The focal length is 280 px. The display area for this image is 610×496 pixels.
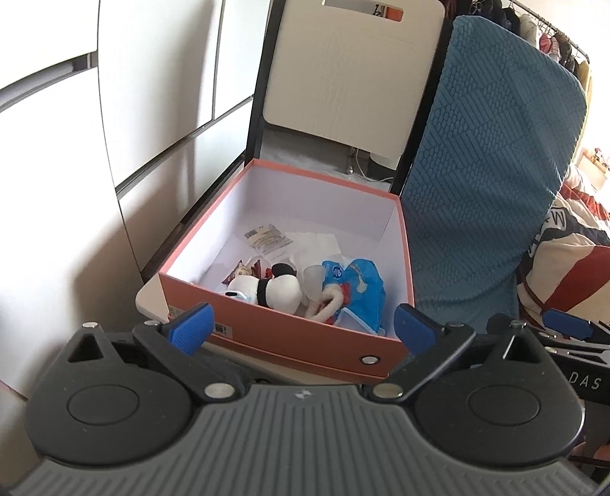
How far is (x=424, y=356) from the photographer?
0.074 metres

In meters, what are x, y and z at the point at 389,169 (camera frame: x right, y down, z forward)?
(0.550, -0.467, 1.756)

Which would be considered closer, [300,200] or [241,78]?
[300,200]

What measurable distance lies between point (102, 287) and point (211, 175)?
49.0 cm

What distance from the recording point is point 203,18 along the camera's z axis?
437 millimetres

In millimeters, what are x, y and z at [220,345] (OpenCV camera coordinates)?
(-118, 144, 367)

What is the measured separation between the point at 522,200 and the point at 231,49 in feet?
2.624

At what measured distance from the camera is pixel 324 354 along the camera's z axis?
1.108 ft

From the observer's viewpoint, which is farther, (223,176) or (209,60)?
(223,176)

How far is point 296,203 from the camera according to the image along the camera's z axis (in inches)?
24.07

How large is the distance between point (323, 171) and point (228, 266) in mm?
1374

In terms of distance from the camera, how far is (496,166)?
46.4 cm

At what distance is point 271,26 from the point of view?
1.487ft

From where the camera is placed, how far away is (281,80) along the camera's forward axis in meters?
0.519

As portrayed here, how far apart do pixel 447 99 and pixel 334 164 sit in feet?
4.779

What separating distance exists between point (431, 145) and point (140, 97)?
1.763 ft

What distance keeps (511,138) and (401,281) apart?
37.6 centimetres

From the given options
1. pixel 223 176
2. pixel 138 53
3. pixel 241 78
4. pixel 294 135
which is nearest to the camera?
pixel 138 53

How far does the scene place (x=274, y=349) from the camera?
34.9 centimetres

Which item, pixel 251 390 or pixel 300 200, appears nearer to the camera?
pixel 251 390

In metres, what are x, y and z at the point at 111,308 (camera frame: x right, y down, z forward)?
(-0.383, 0.132, 0.458)

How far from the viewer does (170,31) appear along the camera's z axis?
370mm

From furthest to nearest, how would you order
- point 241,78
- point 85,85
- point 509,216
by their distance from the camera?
point 241,78 → point 509,216 → point 85,85
